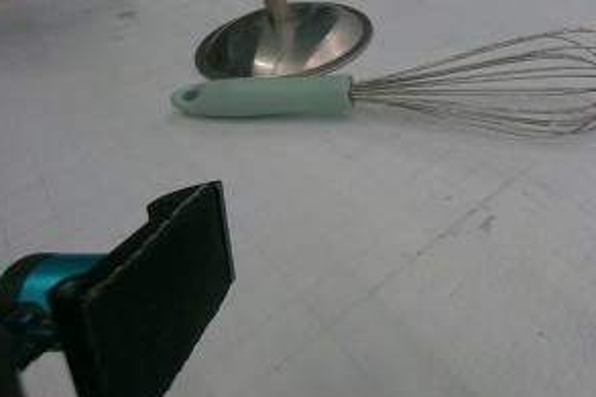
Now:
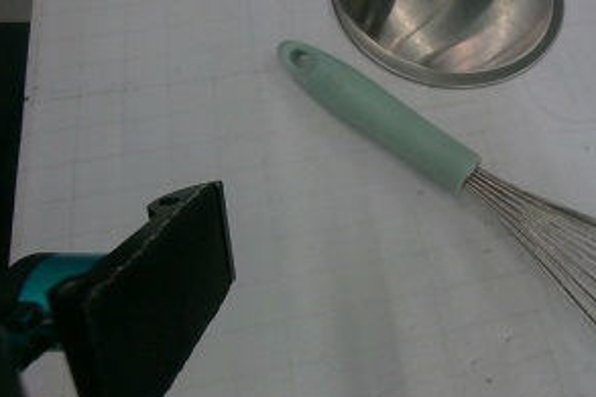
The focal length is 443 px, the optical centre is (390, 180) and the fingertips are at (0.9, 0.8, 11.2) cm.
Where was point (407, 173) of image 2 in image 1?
[309, 126]
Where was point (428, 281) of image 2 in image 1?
[363, 169]
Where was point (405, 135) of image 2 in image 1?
[292, 93]
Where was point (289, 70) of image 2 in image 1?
[186, 110]
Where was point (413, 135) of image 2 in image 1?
[298, 90]
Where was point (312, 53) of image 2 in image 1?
[199, 87]
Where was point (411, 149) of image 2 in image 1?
[301, 99]
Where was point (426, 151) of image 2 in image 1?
[311, 93]
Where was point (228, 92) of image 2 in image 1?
[141, 145]
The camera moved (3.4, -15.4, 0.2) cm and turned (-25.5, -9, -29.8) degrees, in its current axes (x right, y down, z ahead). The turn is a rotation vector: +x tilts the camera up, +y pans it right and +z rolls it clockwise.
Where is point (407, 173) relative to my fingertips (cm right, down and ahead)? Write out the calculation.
Match in image 1: (309, 126)
Lens distortion: small
With the camera's turn undone = (309, 126) rotated by (25.5, 9, 29.8) degrees = (470, -113)
Parallax in y = -113 - 173 = -286 px
Pixels from centre = -113 - 180 = -293 px
Depth = (focal length * move down - pixels from centre * move ahead) / parallax = (443 * (-15.4) - (-293) * 0.2) / (-286) = (-6822.2 - (-58.6)) / (-286) = -6763.6 / (-286) = 23.6 cm
Right of the camera = (x - centre x) * depth / focal length = (407 - 390) * 23.6 / 443 = 0.9 cm
Down from the camera = (y - centre y) * depth / focal length = (173 - 180) * 23.6 / 443 = -0.4 cm
Offset = (right, down, depth) - fingertips = (0.9, -0.4, 23.6) - (0.9, 0.8, 11.2) = (0.0, -1.2, 12.4) cm
Is that point where the fingertips would close? no
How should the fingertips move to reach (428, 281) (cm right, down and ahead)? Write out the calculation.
Match in image 1: (363, 169)
Lens distortion: small
With the camera's turn undone = (363, 169) rotated by (25.5, 9, 29.8) degrees = (497, -31)
Parallax in y = -31 - 281 = -312 px
Pixels from centre = -31 - 180 = -211 px
Depth = (focal length * move down - pixels from centre * move ahead) / parallax = (443 * (-15.4) - (-211) * 0.2) / (-312) = (-6822.2 - (-42.2)) / (-312) = -6780 / (-312) = 21.7 cm
Right of the camera = (x - centre x) * depth / focal length = (428 - 390) * 21.7 / 443 = 1.9 cm
Down from the camera = (y - centre y) * depth / focal length = (281 - 180) * 21.7 / 443 = 4.9 cm
Offset = (right, down, depth) - fingertips = (1.9, 4.9, 21.7) - (0.9, 0.8, 11.2) = (1.0, 4.1, 10.5) cm
Is that point where the fingertips would close? no
